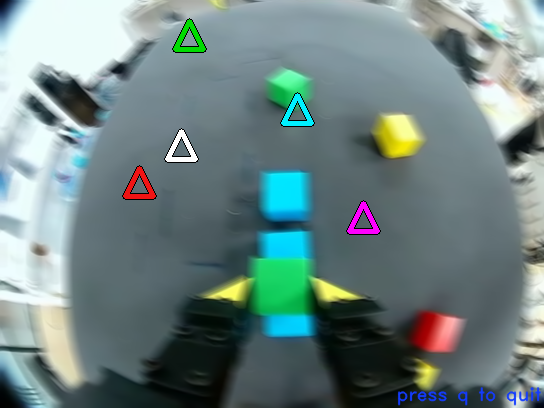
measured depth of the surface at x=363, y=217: 6.3 inches.
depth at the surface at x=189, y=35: 12.6 inches.
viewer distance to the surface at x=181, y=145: 8.2 inches.
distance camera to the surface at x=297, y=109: 8.0 inches.
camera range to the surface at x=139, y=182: 8.0 inches.
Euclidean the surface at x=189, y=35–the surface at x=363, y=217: 19.4 inches.
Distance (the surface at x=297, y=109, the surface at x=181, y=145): 5.2 inches.
